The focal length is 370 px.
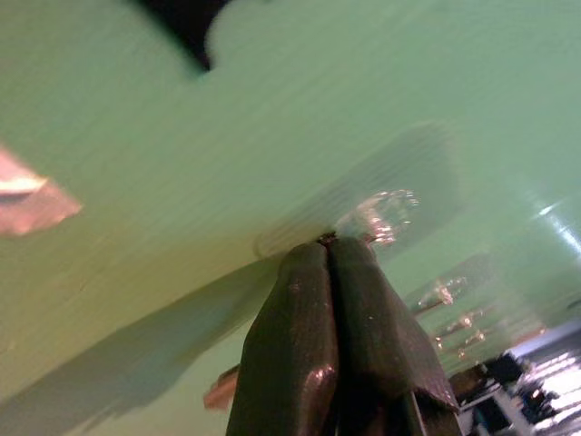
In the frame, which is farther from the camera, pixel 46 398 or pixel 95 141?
pixel 46 398

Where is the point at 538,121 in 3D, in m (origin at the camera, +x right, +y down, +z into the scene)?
(0.065, -0.026, 0.097)

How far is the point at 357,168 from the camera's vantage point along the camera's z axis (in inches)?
3.44

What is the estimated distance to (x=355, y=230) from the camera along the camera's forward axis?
106mm

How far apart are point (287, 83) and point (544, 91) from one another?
0.066 metres

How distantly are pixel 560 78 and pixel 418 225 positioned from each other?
2.02 inches

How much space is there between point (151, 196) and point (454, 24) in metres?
0.066

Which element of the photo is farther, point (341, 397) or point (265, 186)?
point (265, 186)

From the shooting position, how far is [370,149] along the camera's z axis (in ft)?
0.277

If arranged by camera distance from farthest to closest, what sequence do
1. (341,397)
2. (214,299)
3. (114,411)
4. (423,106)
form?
(114,411) → (214,299) → (423,106) → (341,397)

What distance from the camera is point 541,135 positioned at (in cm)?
10.3

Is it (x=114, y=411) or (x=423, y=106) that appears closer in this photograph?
(x=423, y=106)

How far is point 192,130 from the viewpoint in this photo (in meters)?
0.066

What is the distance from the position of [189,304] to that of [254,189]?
0.141 ft

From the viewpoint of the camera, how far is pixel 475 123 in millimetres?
89

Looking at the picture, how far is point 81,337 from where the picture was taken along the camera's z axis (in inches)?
3.81

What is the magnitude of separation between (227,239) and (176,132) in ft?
0.102

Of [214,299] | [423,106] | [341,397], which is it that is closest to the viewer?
[341,397]

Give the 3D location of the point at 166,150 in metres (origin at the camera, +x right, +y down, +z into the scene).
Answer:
(-0.023, -0.013, 0.067)

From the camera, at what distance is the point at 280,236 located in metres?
0.095

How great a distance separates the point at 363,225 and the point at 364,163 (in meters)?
0.024

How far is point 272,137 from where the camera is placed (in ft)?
0.240

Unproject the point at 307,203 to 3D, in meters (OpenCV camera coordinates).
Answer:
(0.003, -0.004, 0.090)
